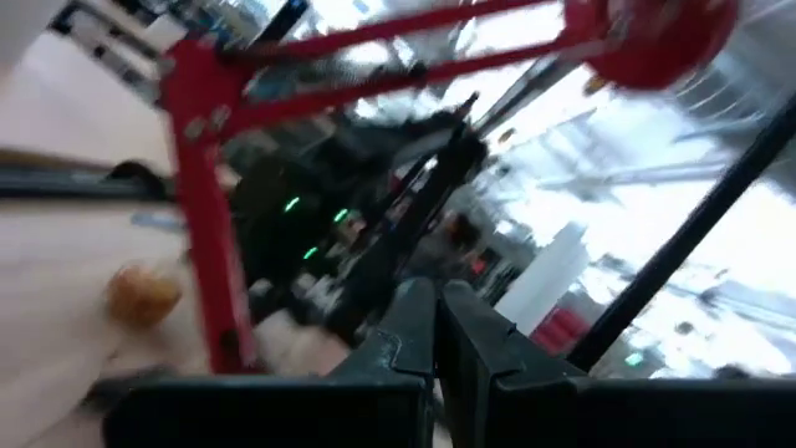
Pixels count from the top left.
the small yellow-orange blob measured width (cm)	6
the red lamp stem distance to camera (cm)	21
